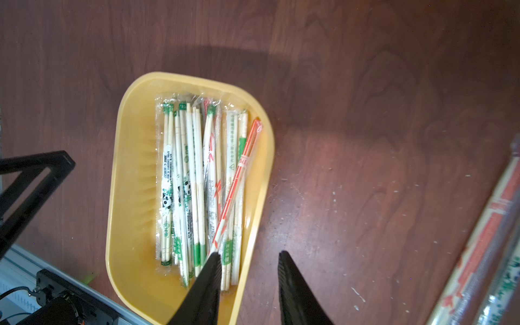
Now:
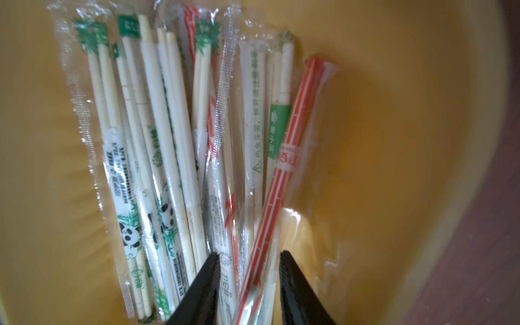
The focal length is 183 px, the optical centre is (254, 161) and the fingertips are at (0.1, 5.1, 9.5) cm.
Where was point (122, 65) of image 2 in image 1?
[177, 119]
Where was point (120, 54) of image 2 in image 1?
[177, 115]
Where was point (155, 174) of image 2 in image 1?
[184, 166]
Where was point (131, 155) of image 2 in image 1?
[174, 158]
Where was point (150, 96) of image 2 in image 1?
[187, 132]
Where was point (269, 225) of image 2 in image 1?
[232, 192]
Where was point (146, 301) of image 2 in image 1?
[167, 247]
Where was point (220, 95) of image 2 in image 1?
[216, 132]
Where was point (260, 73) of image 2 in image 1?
[234, 124]
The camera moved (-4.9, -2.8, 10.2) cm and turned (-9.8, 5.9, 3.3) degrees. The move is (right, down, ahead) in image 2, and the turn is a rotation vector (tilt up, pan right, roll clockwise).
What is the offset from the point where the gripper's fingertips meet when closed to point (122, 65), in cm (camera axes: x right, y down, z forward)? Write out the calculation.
Match in image 1: (177, 119)
Lens distortion: small
With the camera's turn undone = (177, 119) rotated by (9.8, -5.9, -3.3) degrees = (145, 87)
Shift in x = 145 - 122 = 23 px
Pixels from centre = 145 - 254 = -109 px
Depth = (focal length * move right - pixels from centre * move ahead) / shift = (183 * (-4.9) - (-109) * 10.2) / 23 = (-896.7 - (-1111.8)) / 23 = 215.1 / 23 = 9.4 cm
Right of the camera ≈ -6.8 cm
Down from the camera ≈ -4.6 cm
From the fingertips = (right, down, depth) - fingertips = (-6.8, -4.6, 9.4) - (0.1, 5.1, 9.5) = (-6.9, -9.7, -0.1) cm
Is that point where the fingertips would close? no
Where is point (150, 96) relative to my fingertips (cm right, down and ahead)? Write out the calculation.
Match in image 1: (187, 132)
Lens distortion: small
With the camera's turn undone = (187, 132) rotated by (9.8, -5.9, -3.3) degrees = (159, 101)
Shift in x = 159 - 150 = 9 px, too small to triangulate
Estimated depth ≈ 8.8 cm
Right of the camera ≈ -5.0 cm
Down from the camera ≈ -2.9 cm
From the fingertips = (right, down, depth) - fingertips = (-5.0, -2.9, 8.8) - (0.1, 5.1, 9.5) = (-5.1, -8.0, -0.7) cm
Is that point where the fingertips would close? no
